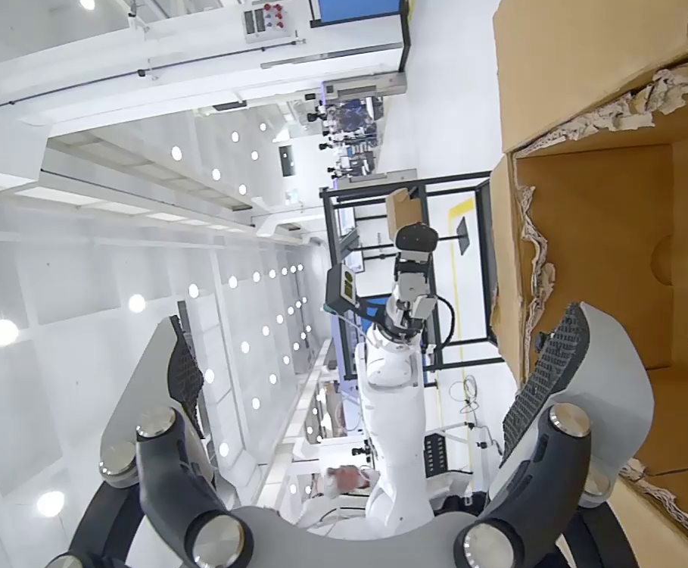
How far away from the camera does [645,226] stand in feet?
1.081

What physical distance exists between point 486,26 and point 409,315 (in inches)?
93.19

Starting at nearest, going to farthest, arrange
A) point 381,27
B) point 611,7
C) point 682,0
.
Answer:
1. point 682,0
2. point 611,7
3. point 381,27

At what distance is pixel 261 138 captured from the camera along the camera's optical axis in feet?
21.074

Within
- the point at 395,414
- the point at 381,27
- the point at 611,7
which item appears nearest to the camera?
the point at 611,7

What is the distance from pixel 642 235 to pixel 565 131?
179 mm

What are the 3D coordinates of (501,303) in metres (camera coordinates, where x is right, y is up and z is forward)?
(0.172, -0.022, 0.394)

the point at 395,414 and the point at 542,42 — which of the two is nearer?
the point at 542,42

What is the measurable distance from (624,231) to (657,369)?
0.148 meters

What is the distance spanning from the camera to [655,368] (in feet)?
1.111

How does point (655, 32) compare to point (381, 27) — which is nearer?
point (655, 32)

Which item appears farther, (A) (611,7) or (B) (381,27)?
(B) (381,27)

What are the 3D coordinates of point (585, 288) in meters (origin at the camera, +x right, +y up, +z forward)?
(0.244, -0.004, 0.348)

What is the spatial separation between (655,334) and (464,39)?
2.775 meters

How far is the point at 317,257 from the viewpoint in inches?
285.61

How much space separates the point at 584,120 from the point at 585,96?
2.3cm

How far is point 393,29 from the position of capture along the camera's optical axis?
384.0cm

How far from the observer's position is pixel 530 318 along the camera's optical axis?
1.119 ft

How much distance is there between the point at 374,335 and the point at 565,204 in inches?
13.32

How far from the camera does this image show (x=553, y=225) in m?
0.345

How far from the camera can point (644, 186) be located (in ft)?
1.061

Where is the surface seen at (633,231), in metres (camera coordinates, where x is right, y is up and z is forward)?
(0.286, 0.053, 0.333)

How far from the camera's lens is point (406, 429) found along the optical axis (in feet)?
2.045
